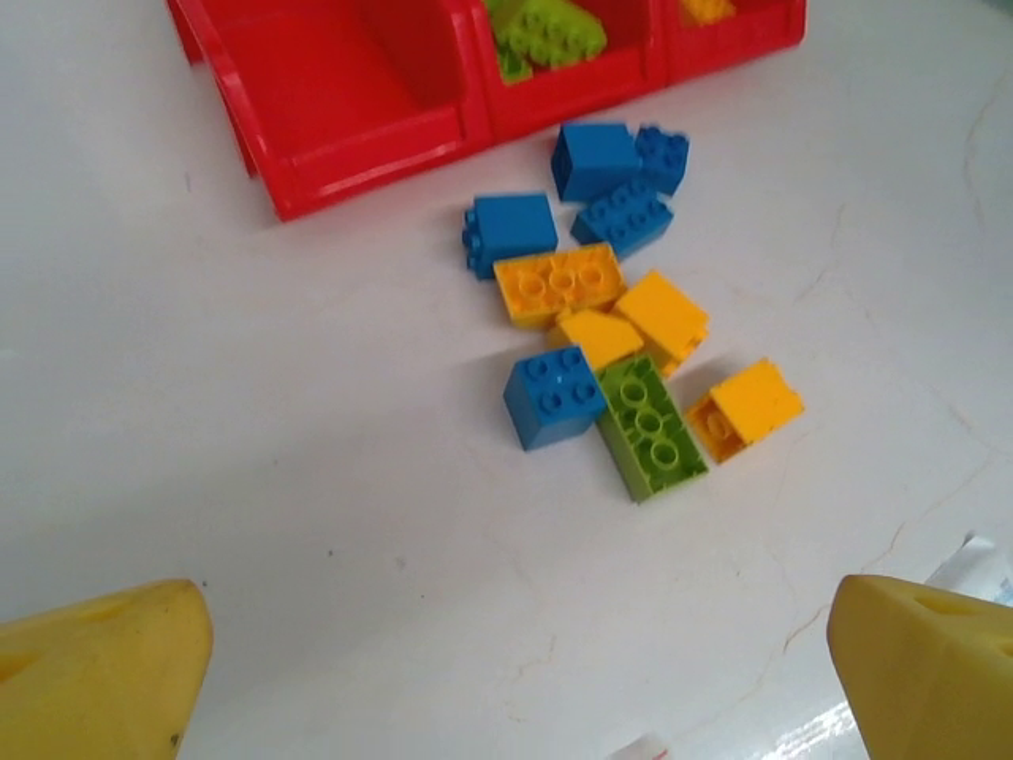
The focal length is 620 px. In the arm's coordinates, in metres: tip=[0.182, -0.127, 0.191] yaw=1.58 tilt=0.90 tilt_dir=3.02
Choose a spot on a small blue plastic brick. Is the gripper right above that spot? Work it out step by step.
Small blue plastic brick: at (554, 396)
Spot straight below the gripper: (445, 650)
Offset right in the image ≈ 0.041 m
Offset up in the image ≈ 0.099 m
Image right, in the arm's axes = (cos(yaw), sin(yaw)) = (cos(1.58), sin(1.58)) = (-0.009, 1.000)
Image up, in the arm's axes = (-sin(yaw), cos(yaw)) = (-1.000, -0.009)
Move = offset right × image right + offset up × image up = 0.041 × (-0.009, 1.000) + 0.099 × (-1.000, -0.009) = (-0.099, 0.040) m
Goal = tip + move = (0.182, -0.127) + (-0.099, 0.040) = (0.083, -0.087) m
Distance to move = √((-0.099)² + 0.040²) = 0.107 m
Lined up (within 0.02 m)? 0.107 ≥ 0.02, so no
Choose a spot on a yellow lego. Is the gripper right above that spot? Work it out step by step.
Yellow lego: at (543, 285)
Spot straight below the gripper: (445, 650)
Offset right in the image ≈ 0.042 m
Offset up in the image ≈ 0.165 m
Image right, in the arm's axes = (cos(yaw), sin(yaw)) = (cos(1.58), sin(1.58)) = (-0.009, 1.000)
Image up, in the arm's axes = (-sin(yaw), cos(yaw)) = (-1.000, -0.009)
Move = offset right × image right + offset up × image up = 0.042 × (-0.009, 1.000) + 0.165 × (-1.000, -0.009) = (-0.165, 0.041) m
Goal = tip + move = (0.182, -0.127) + (-0.165, 0.041) = (0.017, -0.086) m
Distance to move = √((-0.165)² + 0.041²) = 0.170 m
Lined up (within 0.02 m)? 0.170 ≥ 0.02, so no
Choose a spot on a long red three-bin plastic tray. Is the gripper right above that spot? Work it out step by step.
Long red three-bin plastic tray: at (350, 95)
Spot straight below the gripper: (445, 650)
Offset right in the image ≈ -0.067 m
Offset up in the image ≈ 0.298 m
Image right, in the arm's axes = (cos(yaw), sin(yaw)) = (cos(1.58), sin(1.58)) = (-0.009, 1.000)
Image up, in the arm's axes = (-sin(yaw), cos(yaw)) = (-1.000, -0.009)
Move = offset right × image right + offset up × image up = -0.067 × (-0.009, 1.000) + 0.298 × (-1.000, -0.009) = (-0.297, -0.070) m
Goal = tip + move = (0.182, -0.127) + (-0.297, -0.070) = (-0.115, -0.197) m
Distance to move = √((-0.297)² + (-0.070)²) = 0.305 m
Lined up (within 0.02 m)? 0.305 ≥ 0.02, so no
